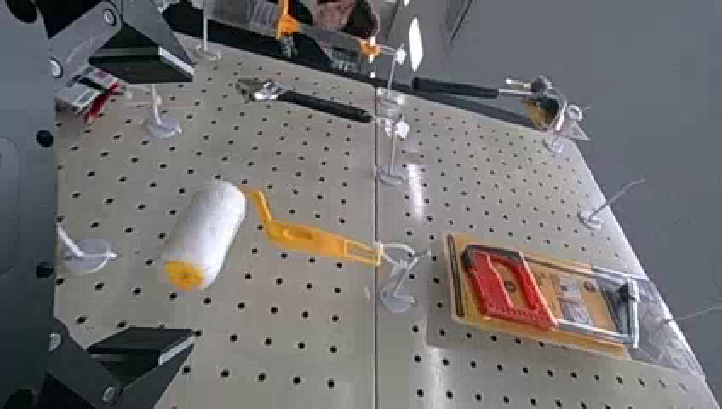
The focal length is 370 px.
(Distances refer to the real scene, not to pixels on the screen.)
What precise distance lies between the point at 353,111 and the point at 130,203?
0.25m

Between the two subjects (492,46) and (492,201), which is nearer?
(492,201)

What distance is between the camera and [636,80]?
1886mm

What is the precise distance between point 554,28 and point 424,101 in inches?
83.67

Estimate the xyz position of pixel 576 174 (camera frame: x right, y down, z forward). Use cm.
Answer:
(36.1, -4.8, 63.3)

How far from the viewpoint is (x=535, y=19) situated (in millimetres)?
2379

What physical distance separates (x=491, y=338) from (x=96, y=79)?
0.50 m

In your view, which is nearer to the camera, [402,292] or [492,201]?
[402,292]

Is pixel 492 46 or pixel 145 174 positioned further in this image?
pixel 492 46

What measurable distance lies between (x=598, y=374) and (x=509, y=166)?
31.5 cm

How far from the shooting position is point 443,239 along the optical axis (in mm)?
434

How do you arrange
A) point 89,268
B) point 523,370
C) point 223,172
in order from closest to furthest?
point 89,268 < point 523,370 < point 223,172

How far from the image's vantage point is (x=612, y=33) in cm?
193.3

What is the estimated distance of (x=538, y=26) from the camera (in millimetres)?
2354

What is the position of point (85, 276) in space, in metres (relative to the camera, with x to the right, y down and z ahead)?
(-0.236, 0.062, 0.308)

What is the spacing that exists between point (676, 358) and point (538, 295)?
19.7 cm

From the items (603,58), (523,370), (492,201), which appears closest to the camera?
(523,370)

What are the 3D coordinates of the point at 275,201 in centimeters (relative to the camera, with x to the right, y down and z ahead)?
(-10.3, -0.1, 41.4)

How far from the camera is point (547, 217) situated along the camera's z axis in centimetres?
53.3

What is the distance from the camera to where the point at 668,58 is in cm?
173.9

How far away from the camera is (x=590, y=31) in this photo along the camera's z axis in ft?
6.70

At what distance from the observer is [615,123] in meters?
2.01

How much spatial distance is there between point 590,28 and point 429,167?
211.0cm
